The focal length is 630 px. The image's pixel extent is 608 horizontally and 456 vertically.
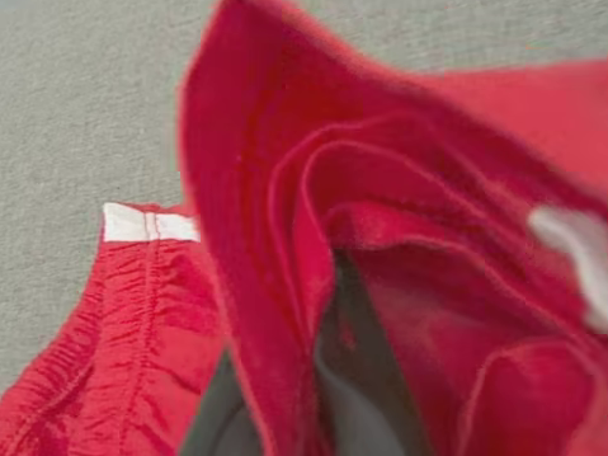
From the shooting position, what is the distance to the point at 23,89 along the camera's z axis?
0.32m

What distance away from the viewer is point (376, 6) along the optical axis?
0.25 m

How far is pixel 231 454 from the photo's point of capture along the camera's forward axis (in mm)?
67

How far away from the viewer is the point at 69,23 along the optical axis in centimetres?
33.7

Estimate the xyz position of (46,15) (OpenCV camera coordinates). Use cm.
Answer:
(-14.8, -12.2, 35.3)

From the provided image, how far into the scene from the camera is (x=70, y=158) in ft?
0.92

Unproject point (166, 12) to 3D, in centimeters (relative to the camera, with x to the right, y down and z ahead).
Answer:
(-6.7, -10.5, 30.2)

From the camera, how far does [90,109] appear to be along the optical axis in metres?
0.29

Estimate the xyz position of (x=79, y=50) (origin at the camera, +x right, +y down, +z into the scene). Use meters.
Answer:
(-0.115, -0.092, 0.318)

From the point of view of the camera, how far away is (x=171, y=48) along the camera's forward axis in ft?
0.94

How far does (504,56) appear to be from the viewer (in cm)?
21.6

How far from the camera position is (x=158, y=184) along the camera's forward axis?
25.1 centimetres
